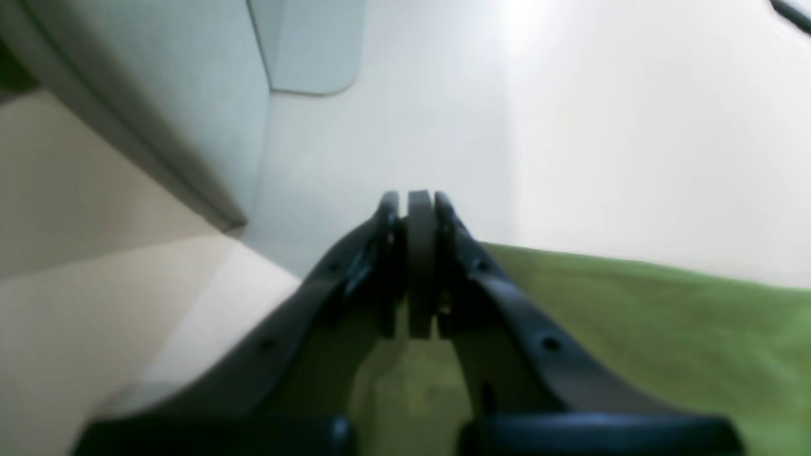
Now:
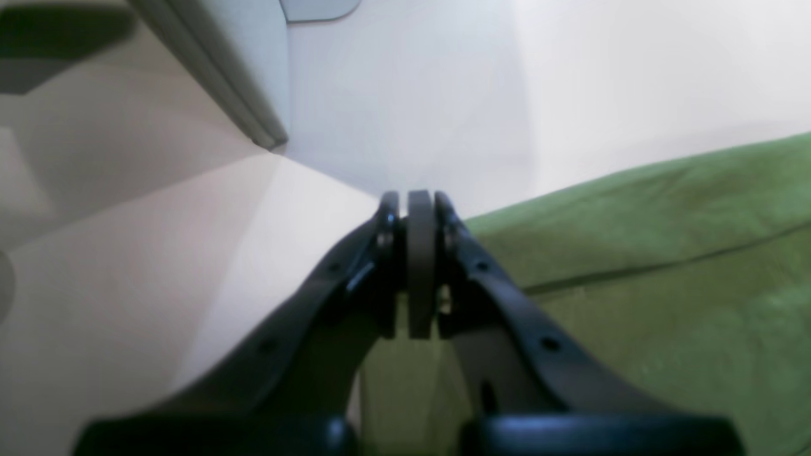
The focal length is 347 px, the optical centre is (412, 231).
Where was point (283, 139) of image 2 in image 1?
[241, 222]
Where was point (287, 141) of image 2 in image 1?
[245, 224]
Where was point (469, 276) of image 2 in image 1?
on the gripper
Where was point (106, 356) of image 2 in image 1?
out of view
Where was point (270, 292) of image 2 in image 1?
hidden
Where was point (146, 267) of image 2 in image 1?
[41, 360]
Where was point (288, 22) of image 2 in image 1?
[272, 91]
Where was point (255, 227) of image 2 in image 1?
[192, 323]
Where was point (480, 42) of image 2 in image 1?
[473, 144]
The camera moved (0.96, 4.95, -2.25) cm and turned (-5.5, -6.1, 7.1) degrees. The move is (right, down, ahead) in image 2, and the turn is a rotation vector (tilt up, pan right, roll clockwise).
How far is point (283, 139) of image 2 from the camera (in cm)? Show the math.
Match in image 1: (241, 222)
Lens distortion: small
Without the rotation = (241, 222) rotated by (5.5, 6.1, -7.1) degrees = (282, 208)
Shift in y = 208 − 139 = 69 px
Pixels from centre = 208 − 231 = -23 px
Depth = (focal length × move down − pixels from centre × move ahead) ÷ shift = (347 × 4.95 − (-23) × (-2.25)) ÷ 69 = (1717.65 − 51.75) ÷ 69 = 1665.9 ÷ 69 = 24.1 cm
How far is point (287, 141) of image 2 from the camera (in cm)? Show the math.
Match in image 1: (245, 224)
Lens distortion: small
Without the rotation = (245, 224) rotated by (5.5, 6.1, -7.1) degrees = (286, 209)
Shift in y = 209 − 141 = 68 px
Pixels from centre = 209 − 231 = -22 px
Depth = (focal length × move down − pixels from centre × move ahead) ÷ shift = (347 × 4.95 − (-22) × (-2.25)) ÷ 68 = (1717.65 − 49.5) ÷ 68 = 1668.15 ÷ 68 = 24.5 cm
